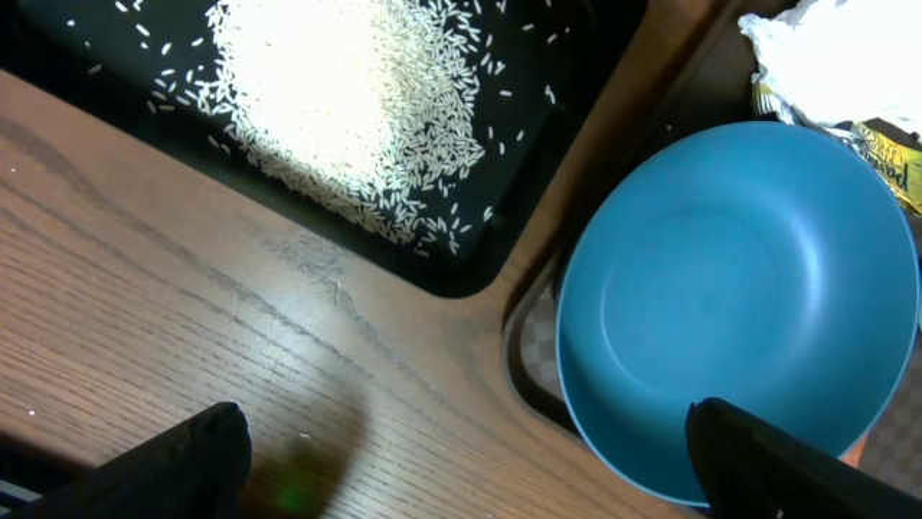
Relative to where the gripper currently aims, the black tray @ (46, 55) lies 199 millimeters to the left and 63 millimeters up.
